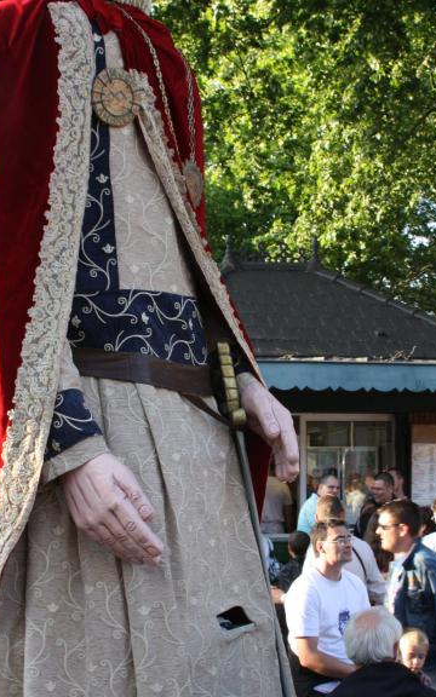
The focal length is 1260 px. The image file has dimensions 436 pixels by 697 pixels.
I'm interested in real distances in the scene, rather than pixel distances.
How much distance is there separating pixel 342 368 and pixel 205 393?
10807 mm

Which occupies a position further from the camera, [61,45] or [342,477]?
[342,477]

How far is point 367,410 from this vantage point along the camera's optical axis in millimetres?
15338

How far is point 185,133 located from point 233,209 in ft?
90.8

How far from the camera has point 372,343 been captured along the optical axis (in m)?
17.0

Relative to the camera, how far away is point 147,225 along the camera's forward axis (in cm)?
336

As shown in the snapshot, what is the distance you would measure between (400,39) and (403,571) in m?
9.98

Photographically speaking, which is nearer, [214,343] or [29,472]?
[29,472]

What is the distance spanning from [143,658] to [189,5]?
12602 millimetres

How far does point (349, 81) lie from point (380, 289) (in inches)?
581

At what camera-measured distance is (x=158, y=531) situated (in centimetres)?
308

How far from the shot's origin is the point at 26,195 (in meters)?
3.14

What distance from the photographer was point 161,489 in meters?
3.15

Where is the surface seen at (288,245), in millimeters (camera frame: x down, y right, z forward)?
(-2094, 1431, 25650)

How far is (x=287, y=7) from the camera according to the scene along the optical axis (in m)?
14.2

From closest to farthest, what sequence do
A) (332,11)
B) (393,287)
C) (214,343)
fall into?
(214,343) < (332,11) < (393,287)

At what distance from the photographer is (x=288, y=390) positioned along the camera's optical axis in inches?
567

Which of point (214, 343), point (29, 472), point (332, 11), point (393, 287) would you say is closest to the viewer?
point (29, 472)

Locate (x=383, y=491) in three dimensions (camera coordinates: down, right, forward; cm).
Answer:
(130, 149, 1146)

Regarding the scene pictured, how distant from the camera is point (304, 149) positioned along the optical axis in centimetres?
2161

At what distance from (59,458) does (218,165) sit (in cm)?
1952

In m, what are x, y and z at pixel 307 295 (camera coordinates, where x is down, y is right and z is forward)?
(-0.74, 1.25, 17.89)

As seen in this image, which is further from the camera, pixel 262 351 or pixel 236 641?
pixel 262 351
